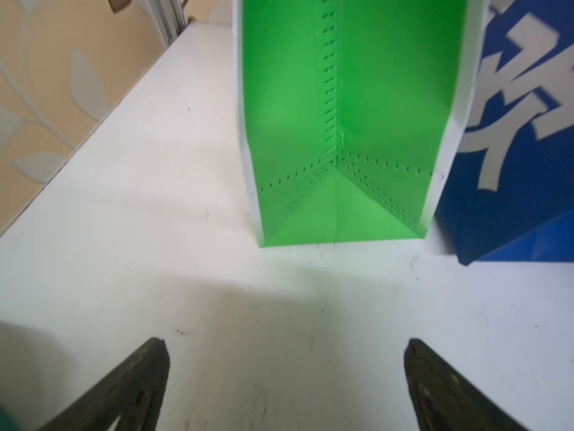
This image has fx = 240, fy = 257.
camera-nearest of the spot at pixel [543, 218] and the spot at pixel [119, 147] - the spot at pixel [543, 218]
range to the spot at pixel [21, 131] - 235 millimeters
direct distance the spot at pixel [315, 369]–the spot at pixel [543, 218] - 132 millimeters
the spot at pixel [315, 369] depth value - 132 millimeters
the spot at pixel [4, 130] observed depth - 222 millimeters
